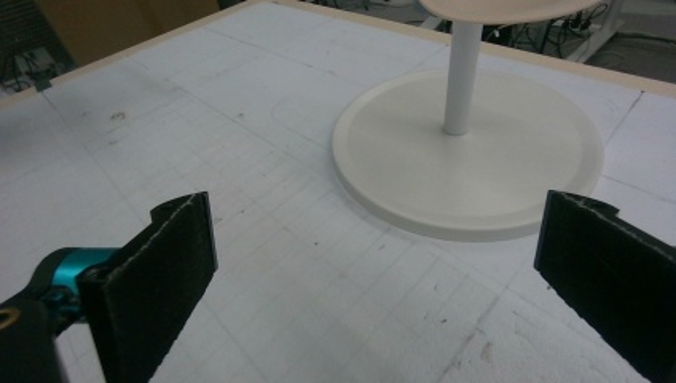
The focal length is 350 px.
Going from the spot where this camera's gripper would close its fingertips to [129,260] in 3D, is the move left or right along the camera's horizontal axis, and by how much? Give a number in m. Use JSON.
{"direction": "left", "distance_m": 0.045}

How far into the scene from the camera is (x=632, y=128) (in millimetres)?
279

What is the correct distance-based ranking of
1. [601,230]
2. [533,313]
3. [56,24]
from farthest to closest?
1. [56,24]
2. [533,313]
3. [601,230]

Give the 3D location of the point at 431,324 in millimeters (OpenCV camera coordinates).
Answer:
(52, 74, 190)

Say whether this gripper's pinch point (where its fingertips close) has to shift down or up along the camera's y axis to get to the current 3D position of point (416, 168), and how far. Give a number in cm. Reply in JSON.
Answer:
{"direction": "up", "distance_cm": 2.4}

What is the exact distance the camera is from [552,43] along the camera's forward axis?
169.4 centimetres

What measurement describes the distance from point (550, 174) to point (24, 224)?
0.42 metres

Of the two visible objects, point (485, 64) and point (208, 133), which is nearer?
point (208, 133)

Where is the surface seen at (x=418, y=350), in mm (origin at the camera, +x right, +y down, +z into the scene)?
(43, 84, 182)

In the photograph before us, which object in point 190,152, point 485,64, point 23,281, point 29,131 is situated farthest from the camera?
point 29,131

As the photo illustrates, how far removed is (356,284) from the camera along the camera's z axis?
0.21 meters

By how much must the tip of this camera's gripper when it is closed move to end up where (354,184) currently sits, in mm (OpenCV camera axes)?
(4, -11, 144)

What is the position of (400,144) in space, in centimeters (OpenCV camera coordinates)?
(5.1, -3.8, 28.2)

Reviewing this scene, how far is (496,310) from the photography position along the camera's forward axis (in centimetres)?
19.1

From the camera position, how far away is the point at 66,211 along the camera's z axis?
29.4 cm

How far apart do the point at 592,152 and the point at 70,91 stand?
1.965 feet

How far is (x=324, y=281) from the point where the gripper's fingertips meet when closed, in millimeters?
117

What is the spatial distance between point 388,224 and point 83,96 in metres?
0.45

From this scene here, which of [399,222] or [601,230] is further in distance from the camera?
[399,222]

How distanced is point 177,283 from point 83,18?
6.570 ft

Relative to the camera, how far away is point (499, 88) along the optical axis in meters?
0.32

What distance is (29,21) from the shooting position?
6.263 feet

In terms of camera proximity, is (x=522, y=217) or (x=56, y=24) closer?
(x=522, y=217)

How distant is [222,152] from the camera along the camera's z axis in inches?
12.79

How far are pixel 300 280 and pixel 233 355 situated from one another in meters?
0.06

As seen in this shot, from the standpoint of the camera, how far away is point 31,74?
1774 mm
